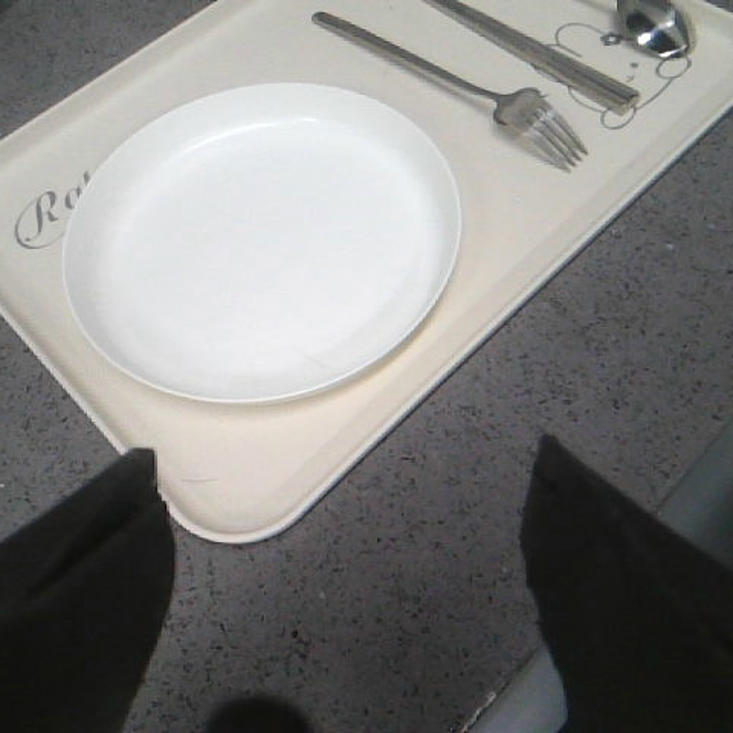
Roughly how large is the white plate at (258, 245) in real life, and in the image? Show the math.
Physical size ≈ 18.6 cm
Edge pixels: (64, 242), (458, 242)
Apparent size = 458 - 64 = 394 px
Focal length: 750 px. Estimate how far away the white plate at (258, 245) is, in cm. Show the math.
Depth = focal length · physical size / apparent size = 750 · 18.6 / 394 = 35.4 cm
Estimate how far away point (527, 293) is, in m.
0.329
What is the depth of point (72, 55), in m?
0.461
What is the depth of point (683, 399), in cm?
30.4
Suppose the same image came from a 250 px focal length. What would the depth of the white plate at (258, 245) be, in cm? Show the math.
Depth = focal length · physical size / apparent size = 250 · 18.6 / 394 = 11.8 cm
